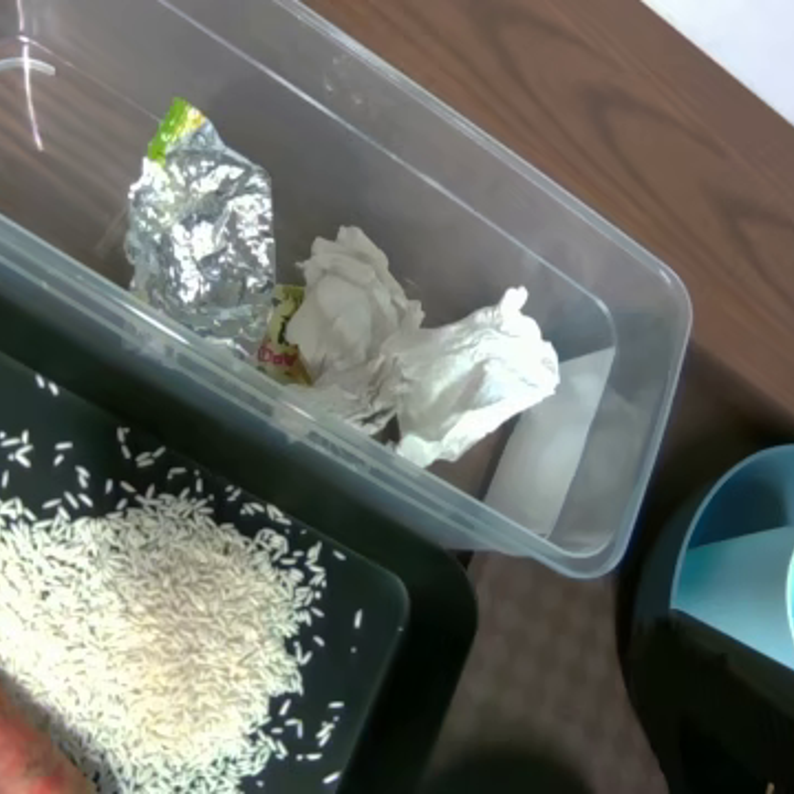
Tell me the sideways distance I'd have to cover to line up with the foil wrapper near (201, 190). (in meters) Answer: Left by 0.040 m
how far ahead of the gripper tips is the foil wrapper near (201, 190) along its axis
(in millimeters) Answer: 221 mm
